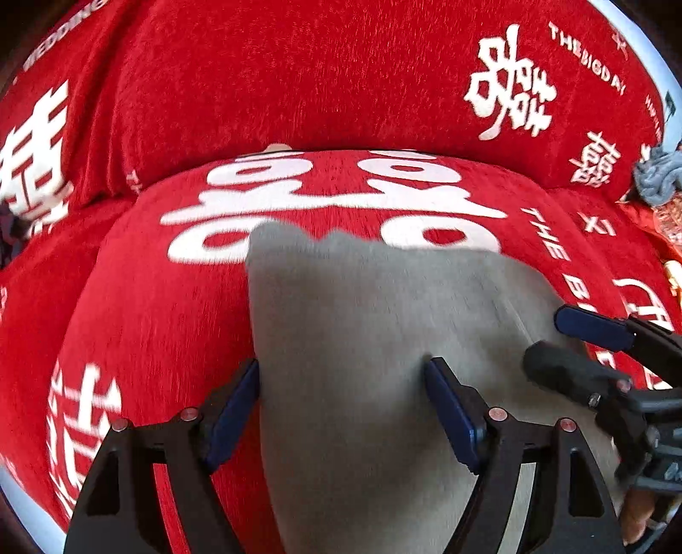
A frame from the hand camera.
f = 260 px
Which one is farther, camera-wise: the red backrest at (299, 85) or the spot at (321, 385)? Ranking the red backrest at (299, 85) and the spot at (321, 385) by depth, the farther comes out as the red backrest at (299, 85).
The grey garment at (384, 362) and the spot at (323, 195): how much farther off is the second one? How much farther the spot at (323, 195) is than the grey garment at (384, 362) from the camera: 14.2 cm.
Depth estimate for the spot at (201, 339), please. The distance from the camera to the spot at (201, 339) is 15.9 cm.
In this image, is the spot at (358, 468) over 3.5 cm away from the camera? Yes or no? yes
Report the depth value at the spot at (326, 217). Seen from the camera, the spot at (326, 217) lies at a depth of 23.3 cm.
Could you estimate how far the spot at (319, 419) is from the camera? The depth at the spot at (319, 419) is 9.5 cm.
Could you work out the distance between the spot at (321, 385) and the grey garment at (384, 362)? A straight line from the spot at (321, 385) to the grey garment at (384, 362) would be 3.0 cm long.
